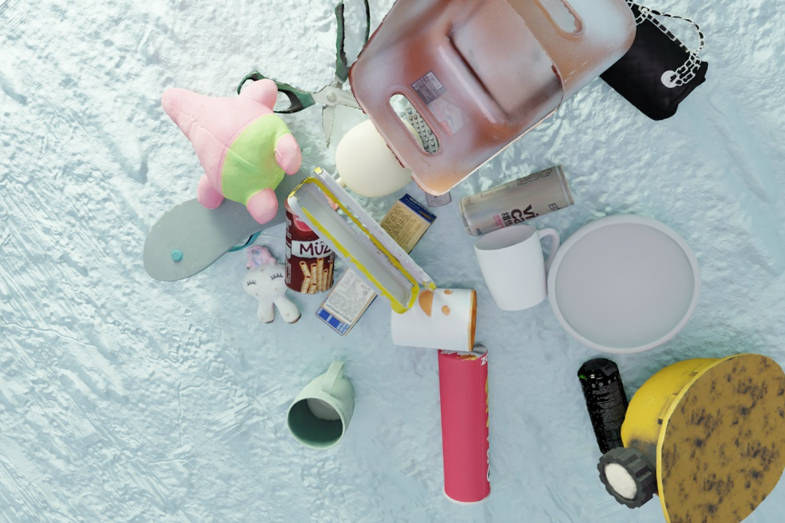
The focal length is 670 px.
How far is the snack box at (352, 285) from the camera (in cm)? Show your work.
Opposite edges: (420, 203), (327, 325)
Physical size ≈ 20.9 cm
Apparent size = √((420 − 327)² + (325 − 203)²) = 153 px
Depth = focal length × physical size / apparent size = 670 × 20.9 / 153 = 91.5 cm
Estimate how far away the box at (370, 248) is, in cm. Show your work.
Opposite edges: (300, 184), (416, 300)
Physical size ≈ 20.3 cm
Apparent size = √((416 − 300)² + (300 − 184)²) = 164 px
Depth = focal length × physical size / apparent size = 670 × 20.3 / 164 = 82.9 cm
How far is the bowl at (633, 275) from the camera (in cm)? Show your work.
Opposite edges: (546, 284), (700, 284)
Physical size ≈ 19.2 cm
Apparent size = 700 − 546 = 154 px
Depth = focal length × physical size / apparent size = 670 × 19.2 / 154 = 83.5 cm
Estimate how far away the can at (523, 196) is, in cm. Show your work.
Opposite edges: (462, 220), (568, 184)
Physical size ≈ 14.1 cm
Apparent size = √((568 − 462)² + (220 − 184)²) = 112 px
Depth = focal length × physical size / apparent size = 670 × 14.1 / 112 = 84.3 cm
